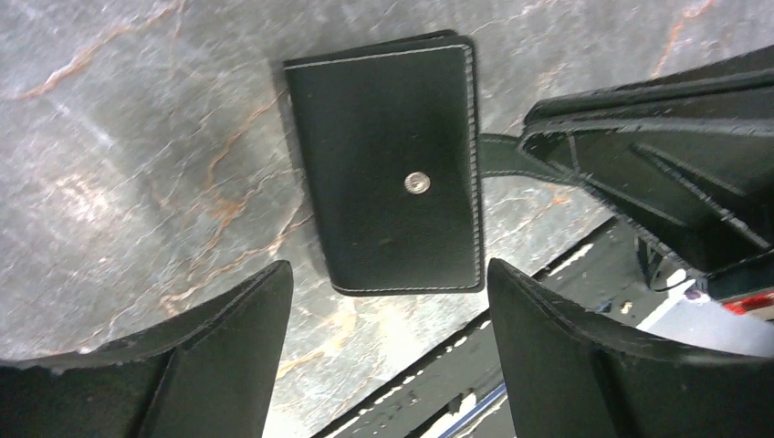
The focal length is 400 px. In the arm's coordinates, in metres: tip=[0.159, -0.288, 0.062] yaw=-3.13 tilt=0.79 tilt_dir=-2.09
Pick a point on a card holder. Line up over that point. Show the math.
Card holder: at (382, 96)
Going straight down, the gripper lands at: (358, 249)
Error right in the picture ~ 0.006 m
Error up in the picture ~ 0.064 m
Picture right, in the arm's axes = (cos(yaw), sin(yaw)) = (cos(-3.13), sin(-3.13)) = (-1.000, -0.012)
Picture up, in the arm's axes = (-sin(yaw), cos(yaw)) = (0.012, -1.000)
Move = error right * picture right + error up * picture up = 0.006 * (-1.000, -0.012) + 0.064 * (0.012, -1.000) = (-0.005, -0.064) m
Target = tip + move = (0.159, -0.288) + (-0.005, -0.064) = (0.154, -0.352) m
Length of the move = sqrt((-0.005)**2 + (-0.064)**2) = 0.064 m
Lined up already (within 0.02 m)? 0.064 >= 0.02, so no
